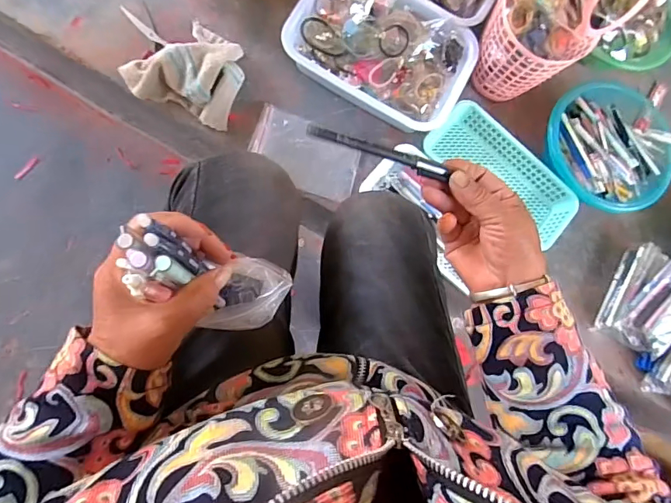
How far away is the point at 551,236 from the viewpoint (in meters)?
0.725

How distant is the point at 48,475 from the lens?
0.264 meters

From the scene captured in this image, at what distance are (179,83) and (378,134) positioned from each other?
1.060 feet

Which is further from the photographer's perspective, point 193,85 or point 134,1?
point 134,1

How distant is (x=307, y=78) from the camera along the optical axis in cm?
74.2

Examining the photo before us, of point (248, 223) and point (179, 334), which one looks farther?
point (248, 223)

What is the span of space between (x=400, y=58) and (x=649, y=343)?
61.5 centimetres

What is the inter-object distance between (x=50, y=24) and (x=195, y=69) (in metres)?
0.246

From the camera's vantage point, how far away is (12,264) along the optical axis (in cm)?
76.2

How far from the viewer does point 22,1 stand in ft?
2.198

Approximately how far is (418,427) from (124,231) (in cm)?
19.2

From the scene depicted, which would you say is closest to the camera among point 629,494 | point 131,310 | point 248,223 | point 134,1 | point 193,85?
point 131,310

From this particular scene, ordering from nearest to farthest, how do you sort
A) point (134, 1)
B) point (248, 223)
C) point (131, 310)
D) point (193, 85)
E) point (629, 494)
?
1. point (131, 310)
2. point (629, 494)
3. point (248, 223)
4. point (193, 85)
5. point (134, 1)

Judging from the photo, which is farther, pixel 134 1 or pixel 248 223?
pixel 134 1

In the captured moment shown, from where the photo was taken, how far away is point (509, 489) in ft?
0.711

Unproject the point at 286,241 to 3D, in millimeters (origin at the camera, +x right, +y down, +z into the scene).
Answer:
(-48, -10, 430)

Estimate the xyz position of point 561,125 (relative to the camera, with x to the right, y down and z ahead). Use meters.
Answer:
(0.383, -0.214, 0.740)

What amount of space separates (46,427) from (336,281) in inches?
11.30

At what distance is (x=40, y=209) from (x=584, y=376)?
0.879m

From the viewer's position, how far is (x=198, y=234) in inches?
11.52

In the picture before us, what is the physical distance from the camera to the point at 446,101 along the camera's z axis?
702 millimetres

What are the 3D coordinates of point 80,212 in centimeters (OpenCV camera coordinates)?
(-47.0, -7.2, 80.3)

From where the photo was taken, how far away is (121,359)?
27.0 cm
